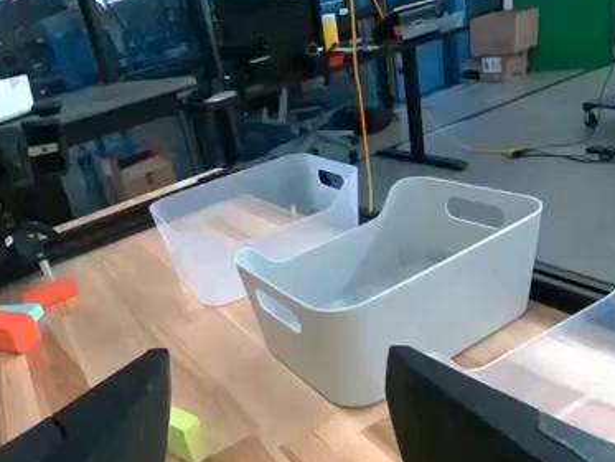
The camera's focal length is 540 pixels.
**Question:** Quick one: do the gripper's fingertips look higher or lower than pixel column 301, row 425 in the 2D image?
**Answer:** Higher

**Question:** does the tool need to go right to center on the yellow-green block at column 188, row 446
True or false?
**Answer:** False

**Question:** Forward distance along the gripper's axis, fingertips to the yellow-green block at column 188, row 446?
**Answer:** 178 mm

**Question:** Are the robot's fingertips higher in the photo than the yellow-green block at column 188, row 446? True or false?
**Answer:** True

